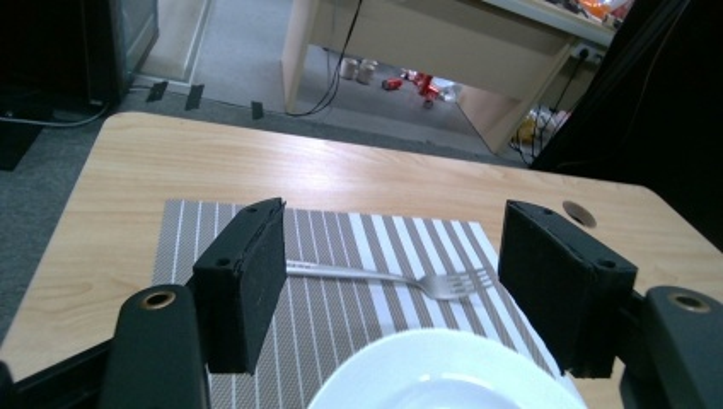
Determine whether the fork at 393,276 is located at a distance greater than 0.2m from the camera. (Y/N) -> Y.
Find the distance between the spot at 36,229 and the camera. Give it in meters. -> The depth is 0.941m.
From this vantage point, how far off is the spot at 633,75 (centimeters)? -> It's 129.4cm away.
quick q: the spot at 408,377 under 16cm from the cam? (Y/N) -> N.
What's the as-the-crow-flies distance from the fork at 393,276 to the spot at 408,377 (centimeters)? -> ~9.9cm
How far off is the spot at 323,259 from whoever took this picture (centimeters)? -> 29.6cm.
